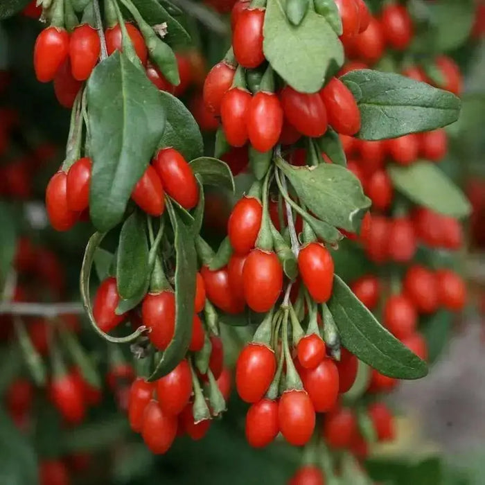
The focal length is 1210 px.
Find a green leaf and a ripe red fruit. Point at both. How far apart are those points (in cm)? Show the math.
Green leaf: pixel (120, 135), depth ≈ 28.8 cm
Ripe red fruit: pixel (262, 280), depth ≈ 30.3 cm
Difference in the image plane ≈ 4.9 cm
Depth difference = 30.3 - 28.8 = 1.5 cm
Distance = √(difference in the image plane² + depth difference²) = √(4.9² + 1.5²) = 5.1 cm
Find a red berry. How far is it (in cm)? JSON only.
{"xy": [254, 371], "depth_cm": 31.5}
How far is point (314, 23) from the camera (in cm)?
30.0
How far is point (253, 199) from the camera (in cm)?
31.6
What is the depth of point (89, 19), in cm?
31.7
